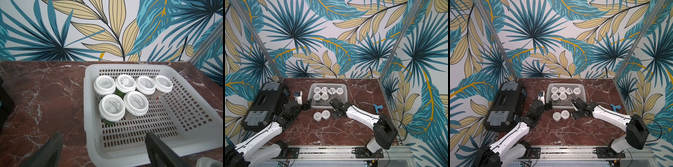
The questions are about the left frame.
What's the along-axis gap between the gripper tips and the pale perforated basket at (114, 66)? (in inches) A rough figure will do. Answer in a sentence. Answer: To be level with the pale perforated basket at (114, 66), the gripper must still advance 10 inches.
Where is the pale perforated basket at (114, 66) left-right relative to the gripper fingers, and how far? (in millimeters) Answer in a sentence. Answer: The off-center distance of the pale perforated basket at (114, 66) from the gripper centerline is 40 millimeters to the right.
